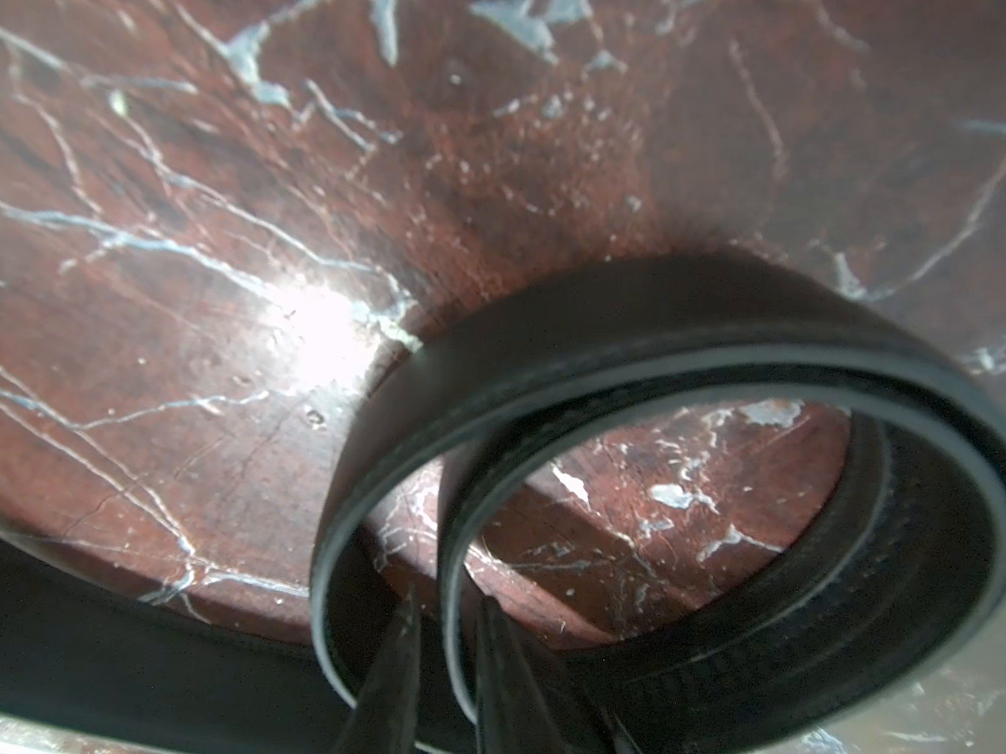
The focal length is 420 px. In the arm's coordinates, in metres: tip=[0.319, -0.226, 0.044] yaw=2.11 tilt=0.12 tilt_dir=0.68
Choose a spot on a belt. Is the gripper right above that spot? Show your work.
Belt: pixel (8, 648)
Where the gripper would land: (444, 509)
Gap right in the image ≈ -0.122 m
Gap up in the image ≈ -0.030 m
Image right, in the arm's axes = (cos(yaw), sin(yaw)) = (cos(2.11), sin(2.11)) = (-0.513, 0.858)
Image up, in the arm's axes = (-sin(yaw), cos(yaw)) = (-0.858, -0.513)
Move = gap right × image right + gap up × image up = -0.122 × (-0.513, 0.858) + (-0.030) × (-0.858, -0.513) = (0.088, -0.089) m
Goal = tip + move = (0.319, -0.226) + (0.088, -0.089) = (0.407, -0.315) m
Distance to move = √(0.088² + (-0.089)²) = 0.125 m
Lined up (within 0.02 m)? 0.125 ≥ 0.02, so no
